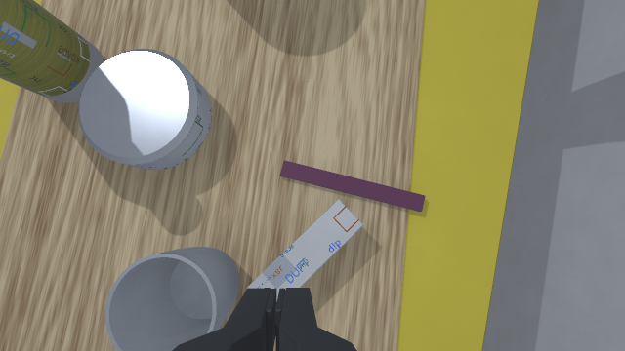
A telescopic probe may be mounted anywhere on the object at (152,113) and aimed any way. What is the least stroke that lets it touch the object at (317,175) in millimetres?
64
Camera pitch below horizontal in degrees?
83
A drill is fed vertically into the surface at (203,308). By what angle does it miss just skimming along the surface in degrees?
90
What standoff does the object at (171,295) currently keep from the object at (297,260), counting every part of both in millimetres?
8
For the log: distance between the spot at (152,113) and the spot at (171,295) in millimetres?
133
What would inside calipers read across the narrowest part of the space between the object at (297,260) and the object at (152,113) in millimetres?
103
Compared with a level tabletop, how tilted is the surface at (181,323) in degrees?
84
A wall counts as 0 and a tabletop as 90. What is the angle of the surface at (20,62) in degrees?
0
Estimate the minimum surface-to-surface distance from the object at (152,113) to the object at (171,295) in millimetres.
62
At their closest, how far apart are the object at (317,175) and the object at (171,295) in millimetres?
70
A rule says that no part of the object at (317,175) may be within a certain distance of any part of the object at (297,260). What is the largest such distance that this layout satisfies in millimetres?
7
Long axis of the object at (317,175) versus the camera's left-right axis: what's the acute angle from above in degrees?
14
